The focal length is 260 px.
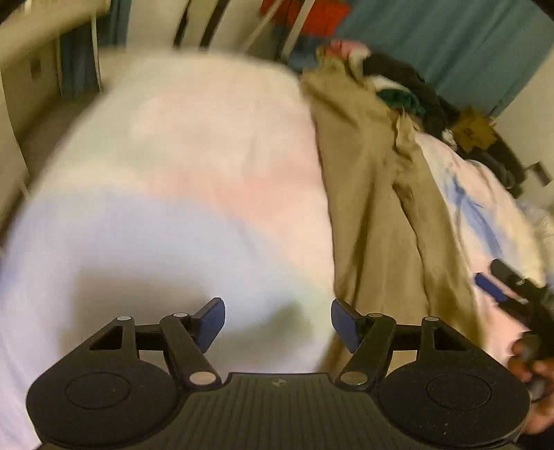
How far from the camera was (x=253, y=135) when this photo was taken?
278mm

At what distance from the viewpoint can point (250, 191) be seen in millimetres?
230

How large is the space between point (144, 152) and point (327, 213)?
0.615 ft

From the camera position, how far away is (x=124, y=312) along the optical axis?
143 mm

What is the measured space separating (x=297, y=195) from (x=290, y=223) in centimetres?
3.6

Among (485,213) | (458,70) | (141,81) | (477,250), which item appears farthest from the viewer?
(458,70)

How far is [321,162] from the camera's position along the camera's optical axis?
290 millimetres

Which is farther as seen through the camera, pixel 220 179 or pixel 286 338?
pixel 220 179

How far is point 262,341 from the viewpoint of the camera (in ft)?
0.537

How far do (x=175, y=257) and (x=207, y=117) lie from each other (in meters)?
0.186

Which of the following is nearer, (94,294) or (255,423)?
(255,423)

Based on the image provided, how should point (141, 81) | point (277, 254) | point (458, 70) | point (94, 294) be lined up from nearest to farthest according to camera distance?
point (94, 294)
point (277, 254)
point (141, 81)
point (458, 70)

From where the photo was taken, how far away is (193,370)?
2.48 inches

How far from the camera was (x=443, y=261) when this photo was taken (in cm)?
25.6

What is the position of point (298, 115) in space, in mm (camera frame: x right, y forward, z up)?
(27, 336, 178)

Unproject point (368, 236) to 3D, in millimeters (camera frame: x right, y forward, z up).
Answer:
(82, 232, 5)

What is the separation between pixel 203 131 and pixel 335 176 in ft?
0.500

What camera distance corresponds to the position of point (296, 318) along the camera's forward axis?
0.179 metres

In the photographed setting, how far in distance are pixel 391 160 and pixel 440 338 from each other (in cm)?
27.7

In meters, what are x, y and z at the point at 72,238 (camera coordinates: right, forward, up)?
(-0.155, 0.148, 0.003)

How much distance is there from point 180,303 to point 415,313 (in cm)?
20.0

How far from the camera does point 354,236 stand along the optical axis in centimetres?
22.9
